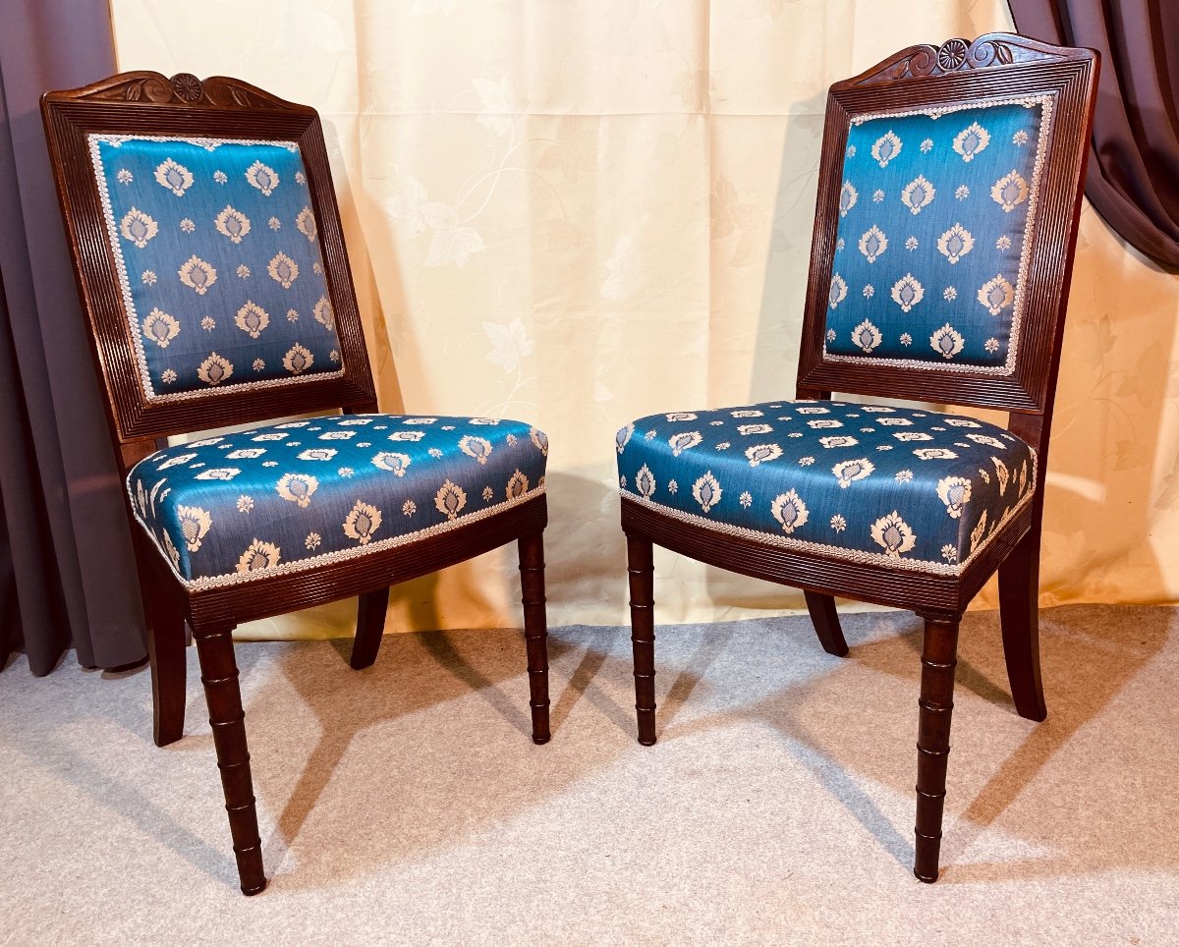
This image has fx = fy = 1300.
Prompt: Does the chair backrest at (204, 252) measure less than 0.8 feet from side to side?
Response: no

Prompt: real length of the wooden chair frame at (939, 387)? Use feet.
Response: around 3.2 feet

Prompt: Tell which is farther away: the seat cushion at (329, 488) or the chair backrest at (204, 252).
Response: the chair backrest

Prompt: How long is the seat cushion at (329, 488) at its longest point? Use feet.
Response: around 1.4 feet

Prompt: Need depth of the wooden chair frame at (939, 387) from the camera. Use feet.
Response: around 5.2 feet

